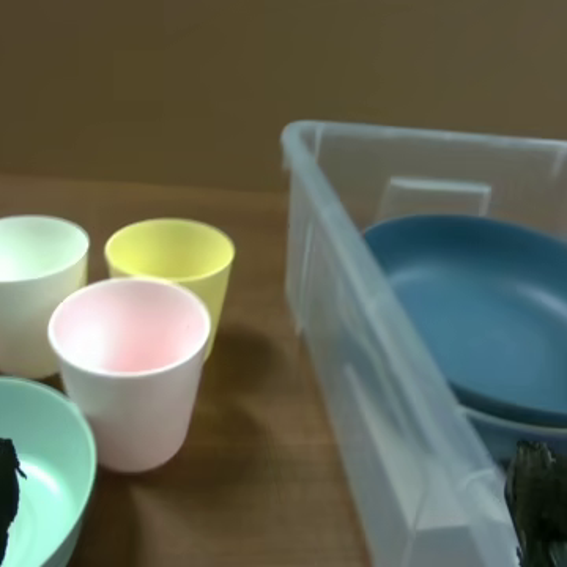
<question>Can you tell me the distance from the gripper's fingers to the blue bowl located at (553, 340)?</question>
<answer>The blue bowl located at (553, 340) is 0.332 m away.</answer>
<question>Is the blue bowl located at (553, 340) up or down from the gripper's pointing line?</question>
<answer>For pointing at the blue bowl located at (553, 340), the required vertical shift in gripper coordinates is down.</answer>
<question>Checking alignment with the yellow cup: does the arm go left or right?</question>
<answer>Confirmed: left.</answer>
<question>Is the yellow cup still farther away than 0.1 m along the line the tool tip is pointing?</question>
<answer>Yes.</answer>
